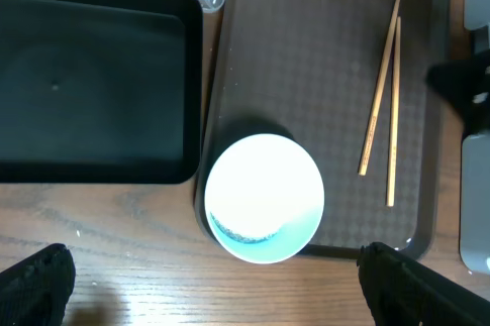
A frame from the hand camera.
- Forward gap along the gripper's axis between gripper tips and the black tub at (44,57)? No need to be exact.
- 242 mm
- Which direction, up or down in its own view, must the hand go to point right at the black tub at (44,57)?
- up
- I'm aiming for the white bowl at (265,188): left or right from here?
- right
- Which way to the black tub at (44,57) from the tool tip, left or right?
- left
